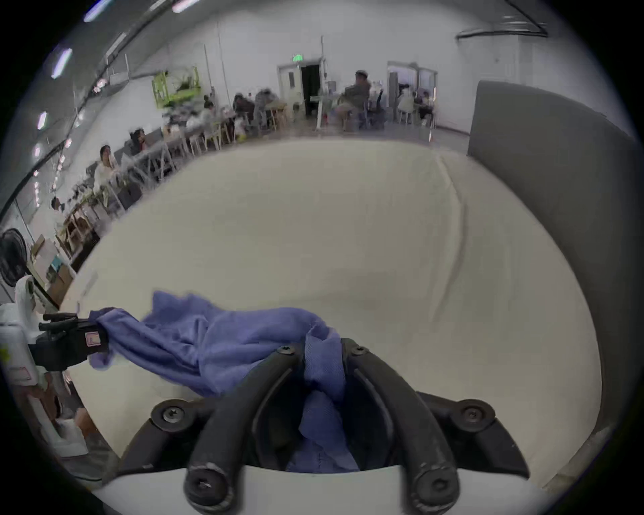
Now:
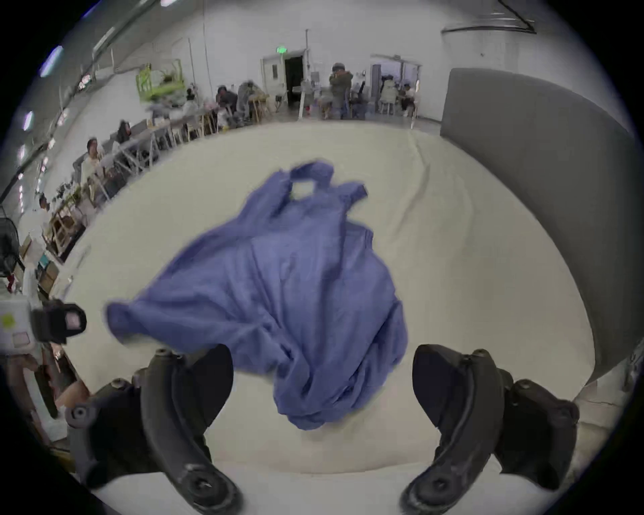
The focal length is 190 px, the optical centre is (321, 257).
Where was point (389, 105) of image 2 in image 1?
[407, 114]
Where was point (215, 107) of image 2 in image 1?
[232, 115]
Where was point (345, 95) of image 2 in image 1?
[364, 104]
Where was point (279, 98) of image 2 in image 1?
[296, 106]
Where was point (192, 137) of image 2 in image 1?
[209, 145]
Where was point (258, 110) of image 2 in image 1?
[276, 118]
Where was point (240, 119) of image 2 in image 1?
[258, 127]
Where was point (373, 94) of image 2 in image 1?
[390, 103]
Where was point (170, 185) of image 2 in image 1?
[177, 214]
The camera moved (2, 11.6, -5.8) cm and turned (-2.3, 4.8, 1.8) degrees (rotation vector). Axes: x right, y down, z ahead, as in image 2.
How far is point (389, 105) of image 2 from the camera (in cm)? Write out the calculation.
Same point in image 1: (407, 114)
Lens distortion: too large to triangulate
Estimated depth ≈ 453.4 cm
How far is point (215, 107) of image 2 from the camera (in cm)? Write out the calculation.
Same point in image 1: (232, 115)
Lens distortion: too large to triangulate
Estimated depth ≈ 306.8 cm
